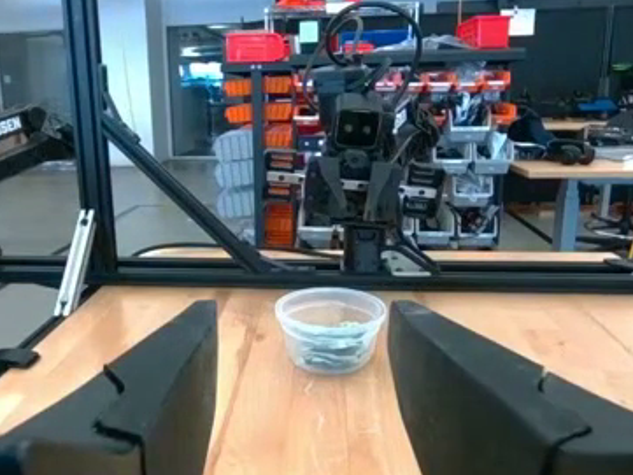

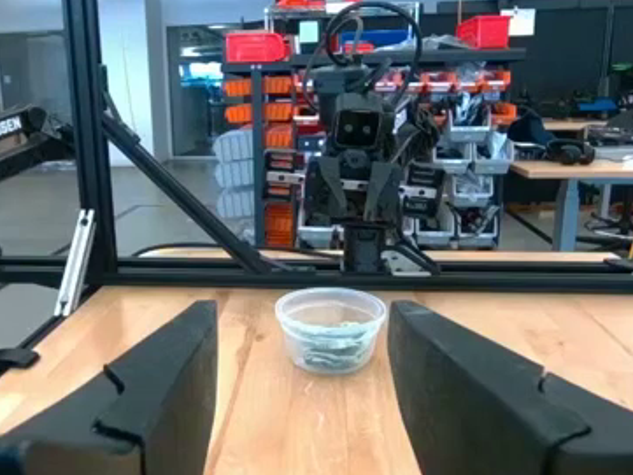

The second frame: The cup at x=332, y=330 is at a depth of 0.50 m.
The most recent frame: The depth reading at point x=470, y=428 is 0.08 m.
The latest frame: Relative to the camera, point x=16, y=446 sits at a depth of 0.03 m.
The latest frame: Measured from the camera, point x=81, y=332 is 0.60 m away.
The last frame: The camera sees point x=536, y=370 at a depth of 0.08 m.
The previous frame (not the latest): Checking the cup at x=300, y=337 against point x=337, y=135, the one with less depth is the cup at x=300, y=337.
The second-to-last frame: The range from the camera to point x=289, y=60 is 2.43 m.
